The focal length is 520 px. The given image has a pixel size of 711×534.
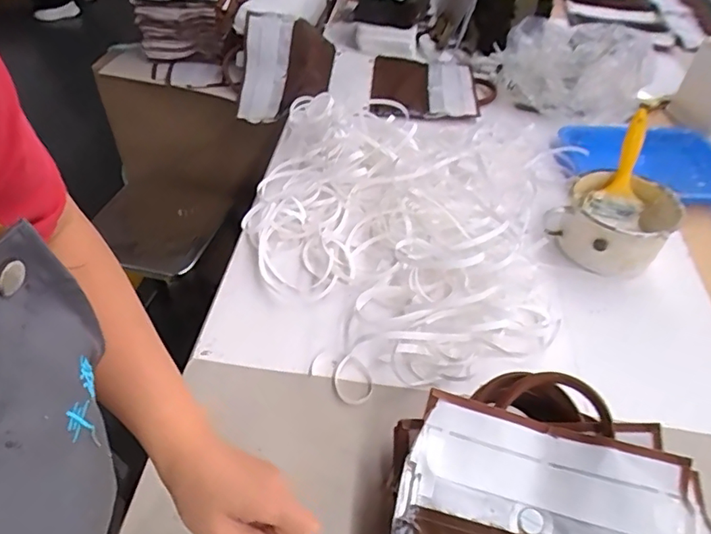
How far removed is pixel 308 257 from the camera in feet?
2.43

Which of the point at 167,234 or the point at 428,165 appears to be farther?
the point at 167,234

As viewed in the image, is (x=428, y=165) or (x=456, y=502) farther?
(x=428, y=165)

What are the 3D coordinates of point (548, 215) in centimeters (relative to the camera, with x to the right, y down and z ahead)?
(27.8, -7.5, 74.3)

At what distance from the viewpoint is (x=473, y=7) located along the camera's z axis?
1.26 meters

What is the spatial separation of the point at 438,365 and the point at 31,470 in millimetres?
446

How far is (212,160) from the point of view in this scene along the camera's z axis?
1.20m

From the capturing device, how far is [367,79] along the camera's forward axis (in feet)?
3.79

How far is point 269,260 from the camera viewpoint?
0.72 m

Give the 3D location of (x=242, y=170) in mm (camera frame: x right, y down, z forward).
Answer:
(-258, -220, 1177)

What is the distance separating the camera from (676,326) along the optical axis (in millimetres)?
652

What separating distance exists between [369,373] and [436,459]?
7.00 inches

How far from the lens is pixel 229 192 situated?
3.966ft

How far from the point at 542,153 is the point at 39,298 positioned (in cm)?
90.1

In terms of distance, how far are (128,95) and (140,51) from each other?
107 mm

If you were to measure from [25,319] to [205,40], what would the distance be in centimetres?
111.1

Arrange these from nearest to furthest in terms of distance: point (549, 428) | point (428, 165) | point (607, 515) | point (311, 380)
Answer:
1. point (607, 515)
2. point (549, 428)
3. point (311, 380)
4. point (428, 165)

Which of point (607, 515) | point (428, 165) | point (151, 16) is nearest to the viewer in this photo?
point (607, 515)

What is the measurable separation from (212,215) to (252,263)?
57.6cm

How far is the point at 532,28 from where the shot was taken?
1.08m

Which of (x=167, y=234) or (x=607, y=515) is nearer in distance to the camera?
(x=607, y=515)

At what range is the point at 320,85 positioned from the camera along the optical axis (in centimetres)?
107.8

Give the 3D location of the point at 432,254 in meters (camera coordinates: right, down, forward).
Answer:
(0.099, -0.016, 0.668)
